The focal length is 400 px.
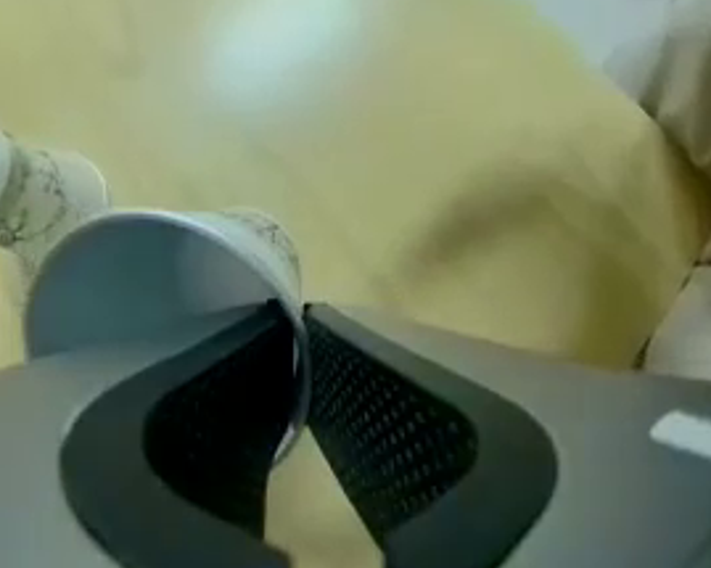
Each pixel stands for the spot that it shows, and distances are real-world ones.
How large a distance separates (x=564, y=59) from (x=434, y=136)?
0.392 ft

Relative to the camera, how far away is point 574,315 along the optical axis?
0.234m

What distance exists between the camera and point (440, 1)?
234 millimetres

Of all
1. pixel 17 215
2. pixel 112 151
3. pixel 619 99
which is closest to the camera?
pixel 17 215

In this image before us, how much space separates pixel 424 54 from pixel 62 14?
11.49 inches

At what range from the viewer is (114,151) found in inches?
8.58

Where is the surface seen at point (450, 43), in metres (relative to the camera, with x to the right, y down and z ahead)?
(0.070, -0.154, 0.234)

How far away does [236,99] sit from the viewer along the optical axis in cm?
22.4

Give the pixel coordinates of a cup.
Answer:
(136, 276)

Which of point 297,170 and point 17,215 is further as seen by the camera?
point 297,170

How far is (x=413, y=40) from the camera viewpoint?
23.2 centimetres

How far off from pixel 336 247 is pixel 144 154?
0.437 ft

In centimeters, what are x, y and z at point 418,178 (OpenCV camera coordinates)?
(3.8, -5.9, 23.0)

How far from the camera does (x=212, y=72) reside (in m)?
0.222

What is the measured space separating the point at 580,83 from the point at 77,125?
1.153 ft

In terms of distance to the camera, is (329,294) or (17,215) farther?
(329,294)

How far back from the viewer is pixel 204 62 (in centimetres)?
22.2

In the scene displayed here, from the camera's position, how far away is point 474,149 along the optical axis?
0.233 meters
